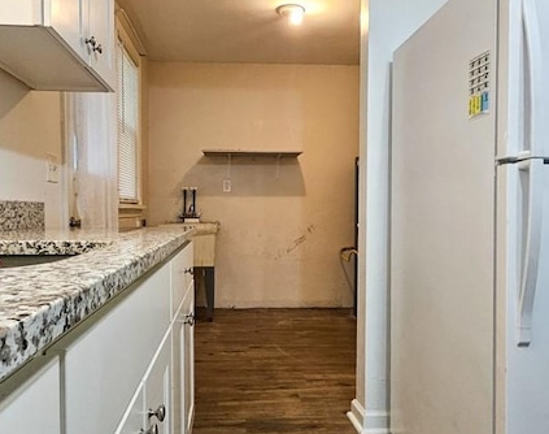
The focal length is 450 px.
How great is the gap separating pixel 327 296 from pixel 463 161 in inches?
132

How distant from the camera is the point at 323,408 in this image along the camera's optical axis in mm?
2205

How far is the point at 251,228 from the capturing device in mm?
4539

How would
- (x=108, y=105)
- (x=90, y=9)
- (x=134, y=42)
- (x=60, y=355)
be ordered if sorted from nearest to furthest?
(x=60, y=355) → (x=90, y=9) → (x=108, y=105) → (x=134, y=42)

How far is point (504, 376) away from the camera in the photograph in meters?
1.19

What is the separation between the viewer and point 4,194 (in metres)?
1.54

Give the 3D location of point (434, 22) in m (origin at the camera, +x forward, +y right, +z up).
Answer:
(1.61, 0.55, 0.67)

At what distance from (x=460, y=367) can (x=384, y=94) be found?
118cm

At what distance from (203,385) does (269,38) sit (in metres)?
2.89

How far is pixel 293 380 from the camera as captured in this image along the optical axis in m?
2.58

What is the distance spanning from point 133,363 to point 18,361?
0.43 metres

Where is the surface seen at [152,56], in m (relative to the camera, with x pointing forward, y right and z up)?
(4.29, -1.19, 1.55)

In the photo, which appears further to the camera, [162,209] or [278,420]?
[162,209]

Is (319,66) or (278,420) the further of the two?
(319,66)

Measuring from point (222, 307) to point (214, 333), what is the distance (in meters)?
0.94

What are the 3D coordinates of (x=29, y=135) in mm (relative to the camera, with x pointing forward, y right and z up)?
(1771, -1008, 332)

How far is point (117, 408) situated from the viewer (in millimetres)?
607

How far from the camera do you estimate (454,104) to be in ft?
4.76

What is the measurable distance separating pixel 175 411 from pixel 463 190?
1068 millimetres

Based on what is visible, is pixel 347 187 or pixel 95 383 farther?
pixel 347 187

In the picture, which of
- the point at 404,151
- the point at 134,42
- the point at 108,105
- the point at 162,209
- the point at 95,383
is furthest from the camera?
the point at 162,209

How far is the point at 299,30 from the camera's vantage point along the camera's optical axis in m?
3.76

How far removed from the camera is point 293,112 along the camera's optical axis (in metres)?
4.59
